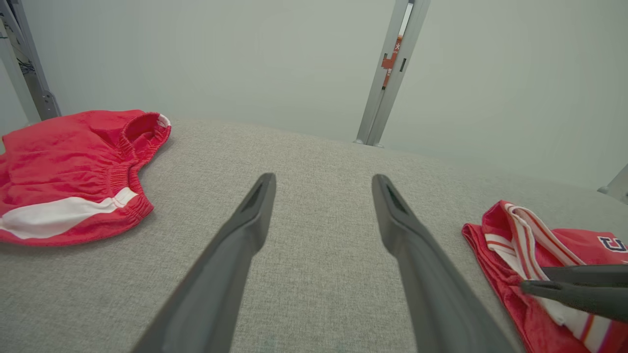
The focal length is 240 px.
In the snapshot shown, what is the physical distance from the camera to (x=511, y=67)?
637mm

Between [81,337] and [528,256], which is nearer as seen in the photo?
[81,337]

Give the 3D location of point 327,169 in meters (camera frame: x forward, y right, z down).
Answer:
(0.337, 0.019, 0.001)

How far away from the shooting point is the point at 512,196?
368 millimetres

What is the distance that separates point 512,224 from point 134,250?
341mm

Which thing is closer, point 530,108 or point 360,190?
point 360,190

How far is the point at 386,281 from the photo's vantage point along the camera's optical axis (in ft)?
0.677

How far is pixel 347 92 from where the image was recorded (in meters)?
0.699

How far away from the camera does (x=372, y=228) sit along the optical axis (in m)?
0.254

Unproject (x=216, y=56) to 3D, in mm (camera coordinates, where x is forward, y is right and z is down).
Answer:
(660, -270, -315)

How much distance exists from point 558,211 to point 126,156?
617 mm

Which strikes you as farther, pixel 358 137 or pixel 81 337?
pixel 358 137

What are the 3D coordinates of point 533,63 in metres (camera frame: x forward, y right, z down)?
(0.628, 0.601, -0.289)

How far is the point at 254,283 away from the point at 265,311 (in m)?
0.023

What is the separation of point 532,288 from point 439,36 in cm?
62.9

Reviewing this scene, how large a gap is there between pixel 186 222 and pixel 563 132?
1.065 m

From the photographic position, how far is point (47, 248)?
7.10 inches

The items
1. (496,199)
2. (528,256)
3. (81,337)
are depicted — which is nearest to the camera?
(81,337)

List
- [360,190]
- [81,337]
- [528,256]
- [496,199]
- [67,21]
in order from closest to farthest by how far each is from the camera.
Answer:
[81,337], [528,256], [360,190], [496,199], [67,21]

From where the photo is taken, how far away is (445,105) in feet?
2.304

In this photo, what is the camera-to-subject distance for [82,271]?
17.2 centimetres

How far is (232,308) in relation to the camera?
0.064 m

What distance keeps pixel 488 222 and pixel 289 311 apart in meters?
0.219
